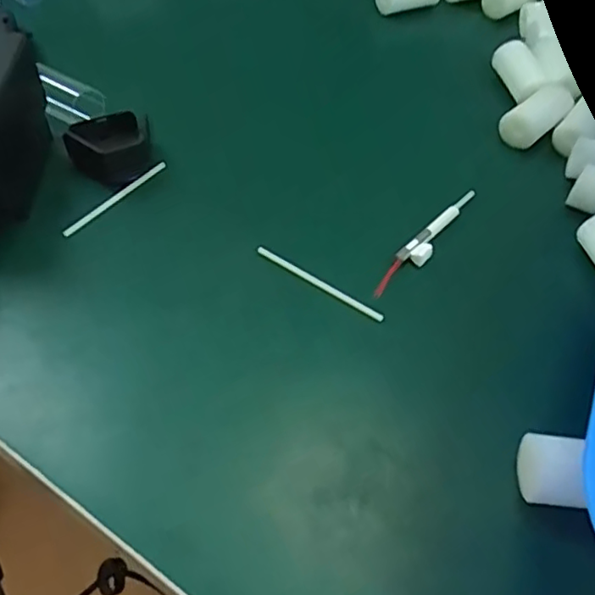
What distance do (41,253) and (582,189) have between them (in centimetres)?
24.1

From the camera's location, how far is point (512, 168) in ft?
1.02

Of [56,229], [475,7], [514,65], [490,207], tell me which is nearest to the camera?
[56,229]

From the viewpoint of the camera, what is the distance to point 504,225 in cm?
28.9

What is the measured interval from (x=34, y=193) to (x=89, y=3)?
0.640 feet

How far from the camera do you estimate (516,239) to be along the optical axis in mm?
289

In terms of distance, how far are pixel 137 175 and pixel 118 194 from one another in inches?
0.57

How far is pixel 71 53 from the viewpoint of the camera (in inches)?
16.53

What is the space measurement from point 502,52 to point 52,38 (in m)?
0.28

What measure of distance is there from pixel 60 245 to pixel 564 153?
0.24 m

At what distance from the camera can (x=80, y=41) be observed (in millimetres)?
417

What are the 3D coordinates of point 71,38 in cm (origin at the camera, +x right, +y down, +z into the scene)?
(-15.1, -17.3, 40.9)

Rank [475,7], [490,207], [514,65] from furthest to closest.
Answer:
[475,7] > [514,65] > [490,207]

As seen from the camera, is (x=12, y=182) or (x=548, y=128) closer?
(x=12, y=182)

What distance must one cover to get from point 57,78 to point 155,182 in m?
0.08

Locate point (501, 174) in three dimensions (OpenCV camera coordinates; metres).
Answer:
(0.102, -0.062, 0.307)

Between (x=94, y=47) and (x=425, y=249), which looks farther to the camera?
(x=94, y=47)

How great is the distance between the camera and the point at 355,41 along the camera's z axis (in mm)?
458

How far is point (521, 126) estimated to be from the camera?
0.31 metres

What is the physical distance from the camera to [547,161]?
312 millimetres

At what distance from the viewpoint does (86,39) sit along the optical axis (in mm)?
421

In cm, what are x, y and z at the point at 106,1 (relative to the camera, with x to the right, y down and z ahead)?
(-12.9, -19.9, 41.1)

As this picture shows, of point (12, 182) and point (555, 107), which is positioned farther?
point (555, 107)
